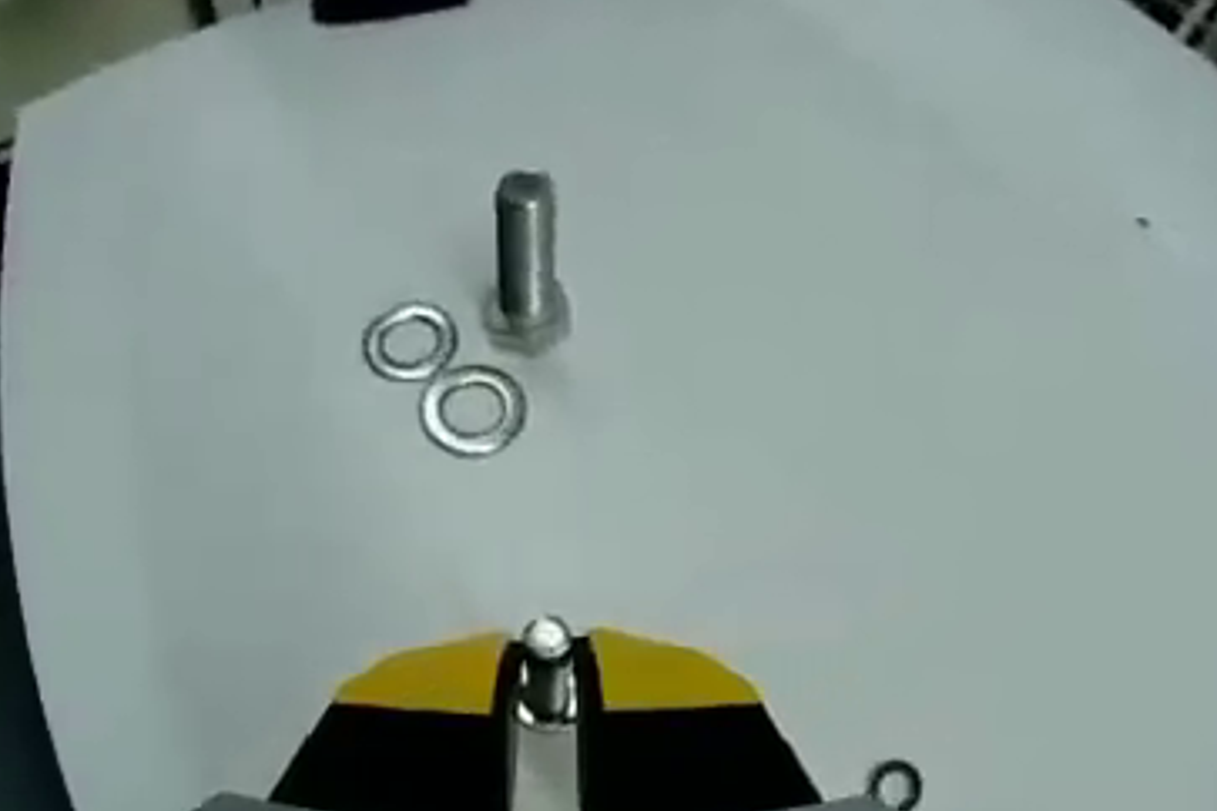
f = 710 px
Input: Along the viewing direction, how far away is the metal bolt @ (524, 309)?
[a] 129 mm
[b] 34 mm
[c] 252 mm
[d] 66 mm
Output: [c] 252 mm
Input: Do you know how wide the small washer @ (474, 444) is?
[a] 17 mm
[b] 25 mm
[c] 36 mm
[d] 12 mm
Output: [c] 36 mm
